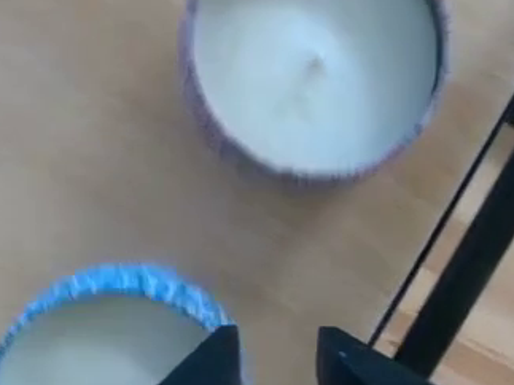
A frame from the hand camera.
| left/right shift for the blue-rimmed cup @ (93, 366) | Left 45 millimetres. |
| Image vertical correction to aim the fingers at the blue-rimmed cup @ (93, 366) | Down. |
